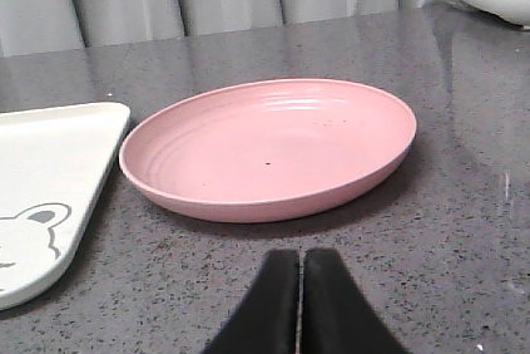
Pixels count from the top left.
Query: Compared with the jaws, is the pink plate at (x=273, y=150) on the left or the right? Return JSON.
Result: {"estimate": "left"}
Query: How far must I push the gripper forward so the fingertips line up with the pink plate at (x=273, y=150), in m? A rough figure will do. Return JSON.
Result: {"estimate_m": 0.31}
